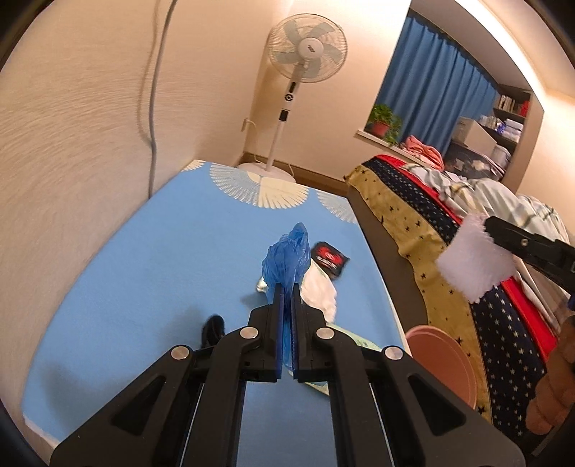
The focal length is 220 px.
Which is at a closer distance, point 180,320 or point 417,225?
point 180,320

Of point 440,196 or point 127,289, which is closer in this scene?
point 127,289

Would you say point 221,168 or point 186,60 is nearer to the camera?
point 186,60

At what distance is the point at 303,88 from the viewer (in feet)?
4.100

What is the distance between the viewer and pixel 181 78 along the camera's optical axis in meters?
0.305

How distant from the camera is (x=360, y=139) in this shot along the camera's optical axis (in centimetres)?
148.5

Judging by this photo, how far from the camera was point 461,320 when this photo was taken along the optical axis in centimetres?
36.7

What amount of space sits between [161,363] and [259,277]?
26.2 cm

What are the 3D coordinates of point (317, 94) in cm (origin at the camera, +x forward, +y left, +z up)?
(127.9, -20.0, 95.0)

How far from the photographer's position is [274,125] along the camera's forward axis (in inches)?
56.05

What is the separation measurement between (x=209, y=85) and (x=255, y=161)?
1093 mm

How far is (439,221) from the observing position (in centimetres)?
54.1

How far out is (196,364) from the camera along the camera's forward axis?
65 millimetres

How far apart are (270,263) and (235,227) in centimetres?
28.2

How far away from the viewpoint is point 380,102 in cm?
179.2

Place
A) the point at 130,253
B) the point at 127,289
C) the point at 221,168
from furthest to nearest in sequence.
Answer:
the point at 221,168 → the point at 130,253 → the point at 127,289

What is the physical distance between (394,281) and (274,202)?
19.18 inches

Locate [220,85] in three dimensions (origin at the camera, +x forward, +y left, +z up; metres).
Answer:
(0.537, 0.203, 0.452)

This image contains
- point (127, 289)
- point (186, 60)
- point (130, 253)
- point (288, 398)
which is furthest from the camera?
point (186, 60)

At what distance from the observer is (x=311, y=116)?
1379mm

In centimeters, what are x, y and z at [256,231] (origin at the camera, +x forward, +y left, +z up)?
(40.4, 5.7, 0.7)

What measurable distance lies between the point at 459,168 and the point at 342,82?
1.691 meters

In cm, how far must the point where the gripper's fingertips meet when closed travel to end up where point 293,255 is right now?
2.4

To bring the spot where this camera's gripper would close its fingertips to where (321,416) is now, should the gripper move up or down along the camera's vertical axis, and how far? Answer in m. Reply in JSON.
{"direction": "down", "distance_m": 0.156}

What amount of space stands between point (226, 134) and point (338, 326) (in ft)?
2.896

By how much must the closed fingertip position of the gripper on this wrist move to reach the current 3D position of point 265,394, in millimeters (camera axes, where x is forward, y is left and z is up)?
(52, 23, -128)

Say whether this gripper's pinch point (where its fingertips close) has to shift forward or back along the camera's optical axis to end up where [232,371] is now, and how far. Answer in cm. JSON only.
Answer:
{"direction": "back", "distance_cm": 7.3}
